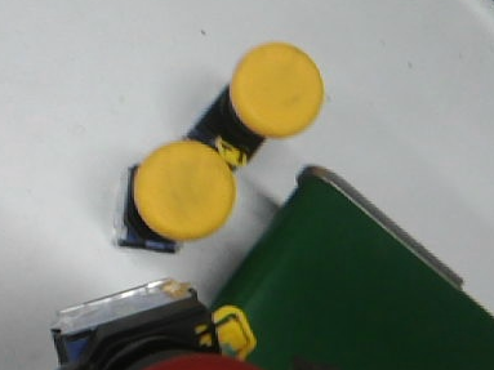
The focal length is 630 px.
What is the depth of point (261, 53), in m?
0.245
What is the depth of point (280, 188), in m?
0.322
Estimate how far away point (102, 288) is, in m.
0.297
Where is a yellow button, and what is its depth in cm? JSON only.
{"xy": [277, 93], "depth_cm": 24.5}
